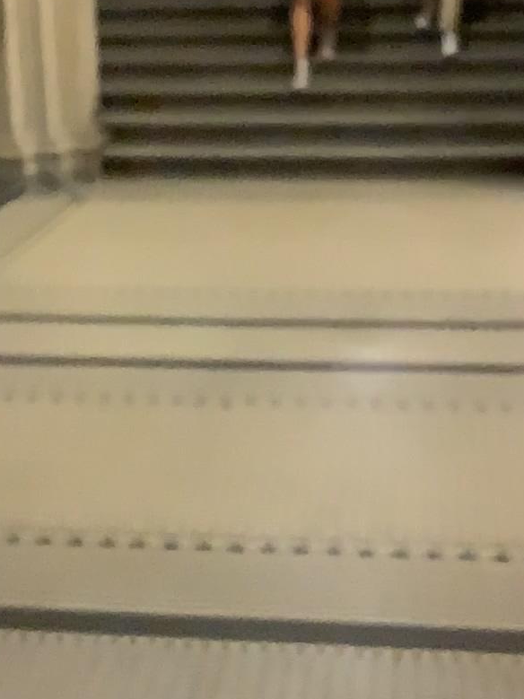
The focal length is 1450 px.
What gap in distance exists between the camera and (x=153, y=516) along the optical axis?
3.70m

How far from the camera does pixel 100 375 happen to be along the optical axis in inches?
192

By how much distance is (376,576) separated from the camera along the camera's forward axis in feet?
11.0

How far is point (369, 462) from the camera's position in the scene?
4.08 meters

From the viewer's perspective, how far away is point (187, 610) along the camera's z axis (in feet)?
10.5
